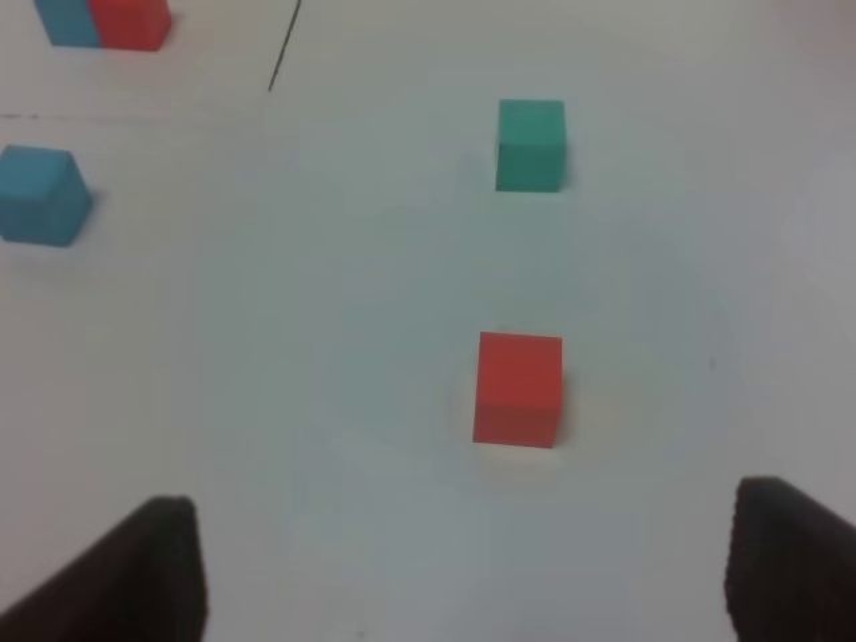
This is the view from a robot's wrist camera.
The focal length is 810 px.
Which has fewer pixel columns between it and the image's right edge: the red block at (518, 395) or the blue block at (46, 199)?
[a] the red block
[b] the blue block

[a]

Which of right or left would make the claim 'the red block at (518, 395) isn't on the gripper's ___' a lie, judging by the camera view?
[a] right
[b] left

[a]

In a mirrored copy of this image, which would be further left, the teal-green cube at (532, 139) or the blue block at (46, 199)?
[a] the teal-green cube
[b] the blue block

[a]

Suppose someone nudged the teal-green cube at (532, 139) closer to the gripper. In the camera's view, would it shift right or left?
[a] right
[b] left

[b]

